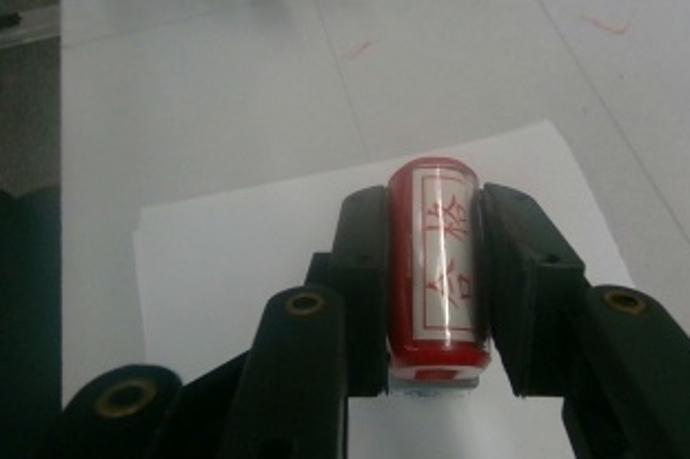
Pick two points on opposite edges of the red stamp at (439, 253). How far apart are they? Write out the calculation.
Physical span: about 4.6 cm
Edge pixels: (439, 158), (439, 384)
Span in the image = 384 - 158 = 226 px
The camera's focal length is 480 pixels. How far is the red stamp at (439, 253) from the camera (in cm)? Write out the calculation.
Depth = focal length * physical span / span in the image = 480 * 4.6 / 226 = 9.8 cm
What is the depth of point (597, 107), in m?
0.181
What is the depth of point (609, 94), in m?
0.184
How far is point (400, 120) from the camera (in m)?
0.180
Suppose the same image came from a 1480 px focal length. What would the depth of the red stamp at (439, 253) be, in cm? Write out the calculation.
Depth = focal length * physical span / span in the image = 1480 * 4.6 / 226 = 30.1 cm
